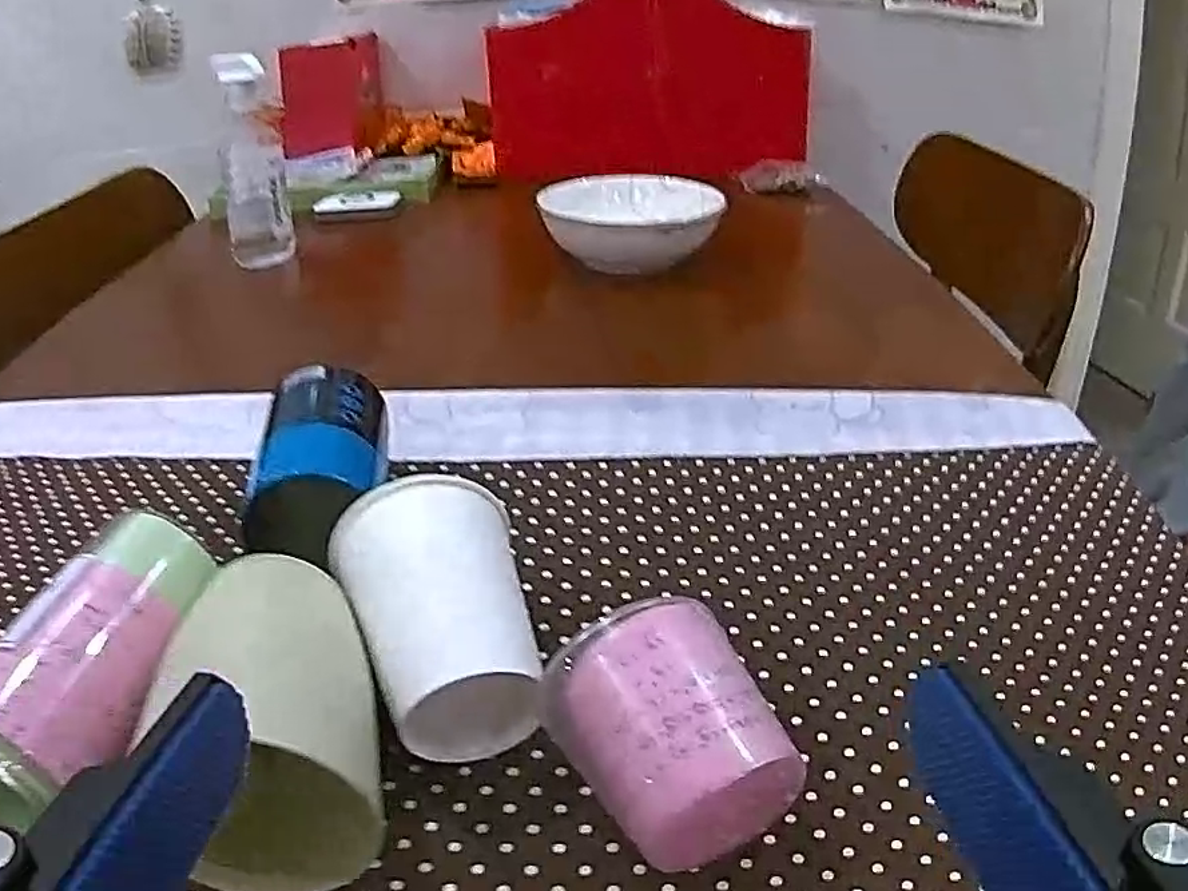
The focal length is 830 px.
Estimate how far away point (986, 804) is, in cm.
8.4
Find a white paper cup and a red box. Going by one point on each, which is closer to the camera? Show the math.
White paper cup: pixel (440, 608), depth ~ 26.7 cm
Red box: pixel (647, 71), depth ~ 93.1 cm
Comparison: 26.7 < 93.1
Answer: white paper cup
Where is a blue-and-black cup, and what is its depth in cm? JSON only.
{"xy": [312, 460], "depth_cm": 33.6}
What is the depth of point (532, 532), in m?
0.389
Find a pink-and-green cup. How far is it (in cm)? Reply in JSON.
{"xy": [71, 675], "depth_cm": 22.8}
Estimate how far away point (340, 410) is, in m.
0.375
